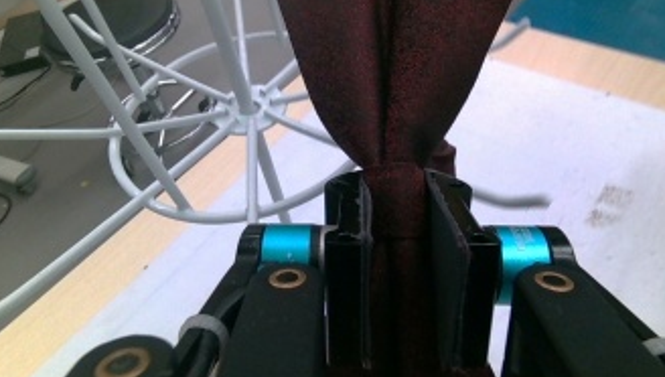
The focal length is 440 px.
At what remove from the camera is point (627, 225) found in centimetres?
34.2

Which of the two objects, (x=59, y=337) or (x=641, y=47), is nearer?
(x=59, y=337)

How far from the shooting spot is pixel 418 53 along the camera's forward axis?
0.096 metres

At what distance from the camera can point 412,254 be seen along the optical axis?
100 millimetres

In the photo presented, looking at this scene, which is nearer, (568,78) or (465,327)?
(465,327)

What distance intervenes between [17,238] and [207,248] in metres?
1.205

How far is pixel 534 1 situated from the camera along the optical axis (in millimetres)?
1361

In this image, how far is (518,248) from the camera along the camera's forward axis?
3.12 inches

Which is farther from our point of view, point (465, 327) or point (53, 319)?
point (53, 319)

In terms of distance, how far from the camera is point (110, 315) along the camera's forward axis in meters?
0.344

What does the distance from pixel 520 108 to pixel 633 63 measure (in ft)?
0.557

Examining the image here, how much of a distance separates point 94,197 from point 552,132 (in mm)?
1317

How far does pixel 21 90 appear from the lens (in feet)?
5.721

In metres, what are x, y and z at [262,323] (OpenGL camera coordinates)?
(-0.010, -0.018, -0.061)

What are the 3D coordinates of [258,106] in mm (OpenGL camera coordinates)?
(-28, 31, -167)

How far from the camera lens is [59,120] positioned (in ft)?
5.236

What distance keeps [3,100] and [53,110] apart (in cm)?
24.8
